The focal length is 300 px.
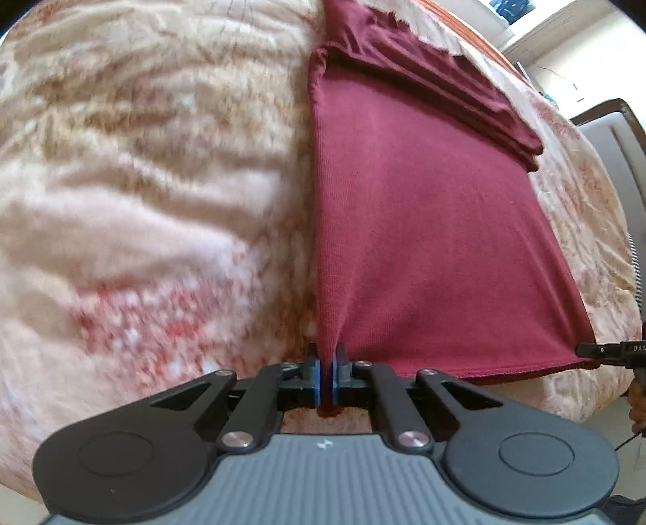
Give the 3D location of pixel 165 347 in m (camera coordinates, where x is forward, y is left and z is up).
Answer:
(0.153, 0.094, -0.040)

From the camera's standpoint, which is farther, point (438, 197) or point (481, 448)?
point (438, 197)

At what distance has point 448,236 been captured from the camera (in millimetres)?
242

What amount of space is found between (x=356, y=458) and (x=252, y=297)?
15.0cm

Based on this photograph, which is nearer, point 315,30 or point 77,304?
point 77,304

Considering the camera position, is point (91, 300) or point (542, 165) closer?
point (91, 300)

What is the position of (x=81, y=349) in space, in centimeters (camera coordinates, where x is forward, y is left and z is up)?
(12.3, 13.9, -3.9)

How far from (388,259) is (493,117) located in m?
0.38

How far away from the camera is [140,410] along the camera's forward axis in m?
0.06

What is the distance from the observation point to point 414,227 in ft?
0.74

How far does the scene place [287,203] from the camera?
219 millimetres

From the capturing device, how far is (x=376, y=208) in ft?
0.70

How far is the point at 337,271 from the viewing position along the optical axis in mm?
170

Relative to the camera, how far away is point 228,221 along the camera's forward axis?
0.19 metres

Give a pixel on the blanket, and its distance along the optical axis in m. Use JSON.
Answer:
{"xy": [141, 181], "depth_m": 0.159}

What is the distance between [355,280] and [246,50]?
9.58 inches

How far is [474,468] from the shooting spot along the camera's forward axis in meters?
0.05

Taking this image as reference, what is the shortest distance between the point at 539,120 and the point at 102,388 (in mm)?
988

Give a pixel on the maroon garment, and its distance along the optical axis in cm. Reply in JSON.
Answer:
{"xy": [424, 242], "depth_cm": 22.7}
